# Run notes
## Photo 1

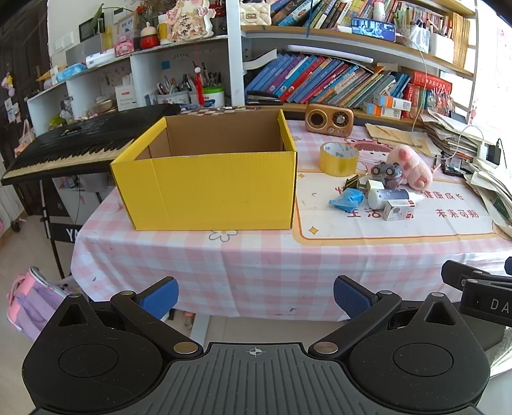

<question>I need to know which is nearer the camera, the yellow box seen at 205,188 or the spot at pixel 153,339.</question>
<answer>the spot at pixel 153,339</answer>
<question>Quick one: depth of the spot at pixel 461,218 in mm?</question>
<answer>343 millimeters</answer>
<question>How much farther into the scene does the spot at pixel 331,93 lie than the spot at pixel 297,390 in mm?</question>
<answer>709 millimeters</answer>
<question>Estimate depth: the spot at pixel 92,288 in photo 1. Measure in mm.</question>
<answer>397 millimeters</answer>
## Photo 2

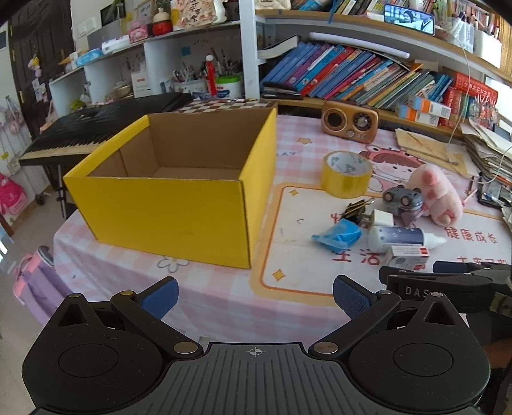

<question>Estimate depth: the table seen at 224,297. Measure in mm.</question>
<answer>242 millimeters</answer>
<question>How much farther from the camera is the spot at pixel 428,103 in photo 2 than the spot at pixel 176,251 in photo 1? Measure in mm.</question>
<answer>194 millimeters</answer>
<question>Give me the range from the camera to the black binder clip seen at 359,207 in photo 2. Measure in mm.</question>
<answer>309 millimeters</answer>
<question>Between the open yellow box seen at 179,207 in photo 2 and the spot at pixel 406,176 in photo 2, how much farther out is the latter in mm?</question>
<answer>189 millimeters</answer>
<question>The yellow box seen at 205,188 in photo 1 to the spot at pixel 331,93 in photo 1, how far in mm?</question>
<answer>716 millimeters</answer>
